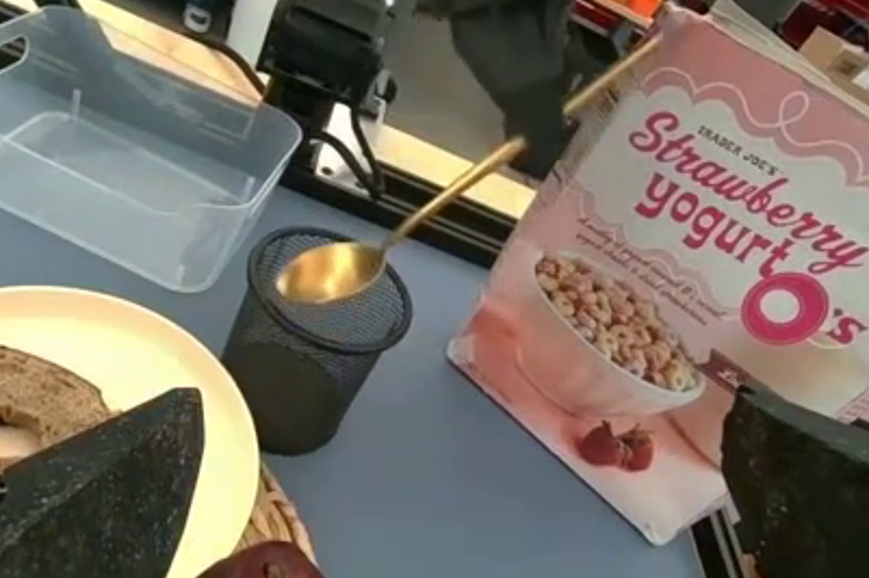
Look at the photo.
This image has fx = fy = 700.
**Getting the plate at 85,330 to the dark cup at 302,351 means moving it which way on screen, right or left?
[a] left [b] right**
b

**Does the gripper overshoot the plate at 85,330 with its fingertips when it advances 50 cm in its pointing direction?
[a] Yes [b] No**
a

